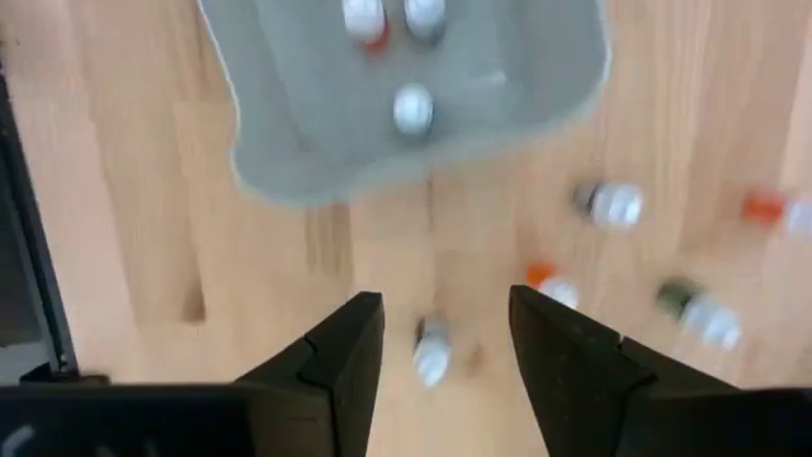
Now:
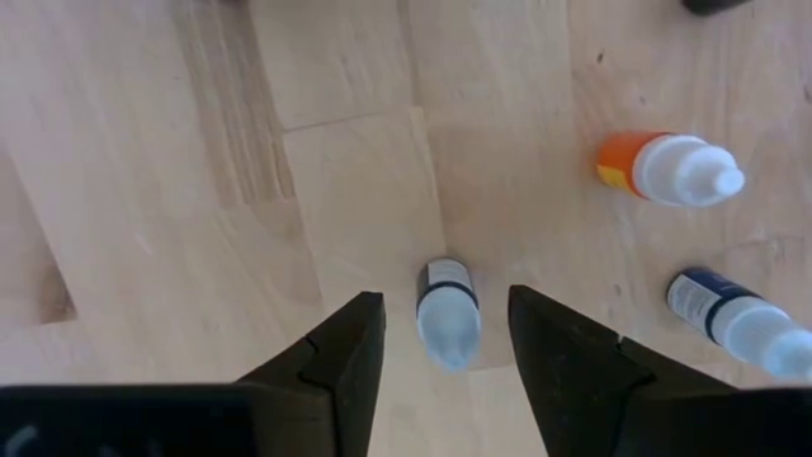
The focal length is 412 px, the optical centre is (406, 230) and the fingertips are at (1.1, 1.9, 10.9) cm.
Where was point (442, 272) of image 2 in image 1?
[432, 324]
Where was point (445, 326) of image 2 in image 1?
[431, 358]
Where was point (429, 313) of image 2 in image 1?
[422, 350]
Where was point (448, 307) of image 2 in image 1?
[434, 347]
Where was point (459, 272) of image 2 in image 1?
[442, 326]
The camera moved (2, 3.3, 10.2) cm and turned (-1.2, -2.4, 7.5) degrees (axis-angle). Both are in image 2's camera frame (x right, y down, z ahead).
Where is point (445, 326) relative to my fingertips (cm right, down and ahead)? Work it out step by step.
Match in image 1: (431, 358)
Lens distortion: small
Corrected for the turn = (431, 358) rotated by (1.2, 2.4, -7.5) degrees = (464, 344)
Disparity in x = 464 - 445 = 19 px
Pixels from centre = 464 - 406 = 58 px
Depth = (focal length · move right - pixels from centre · move ahead) / disparity = (412 · 2 - 58 · 10.2) / 19 = (824 - 591.6) / 19 = 232.4 / 19 = 12.2 cm
Right of the camera = (x - centre x) · depth / focal length = (445 - 406) · 12.2 / 412 = 1.2 cm
Down from the camera = (y - centre y) · depth / focal length = (326 - 230) · 12.2 / 412 = 2.8 cm
From the fingertips = (right, down, depth) - fingertips = (1.2, 2.8, 12.2) - (1.1, 1.9, 10.9) = (0.1, 0.9, 1.3) cm
Between the fingers? maybe
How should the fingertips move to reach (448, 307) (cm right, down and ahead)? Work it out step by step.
Match in image 1: (434, 347)
Lens distortion: small, but the point shifts too little to triangulate reliably
Estimated depth ≈ 11.6 cm
Right of the camera = (x - centre x) · depth / focal length = (448 - 406) · 11.6 / 412 = 1.2 cm
Down from the camera = (y - centre y) · depth / focal length = (307 - 230) · 11.6 / 412 = 2.2 cm
From the fingertips = (right, down, depth) - fingertips = (1.2, 2.2, 11.6) - (1.1, 1.9, 10.9) = (0.1, 0.3, 0.7) cm
Between the fingers? maybe
